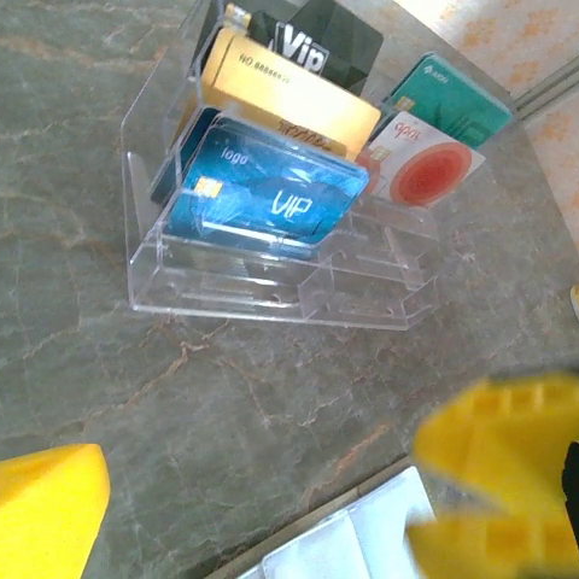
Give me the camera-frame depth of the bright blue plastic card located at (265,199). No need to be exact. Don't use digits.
Twenty-two centimetres
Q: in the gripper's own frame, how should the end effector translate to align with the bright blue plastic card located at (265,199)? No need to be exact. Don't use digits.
Left three centimetres, then up two centimetres
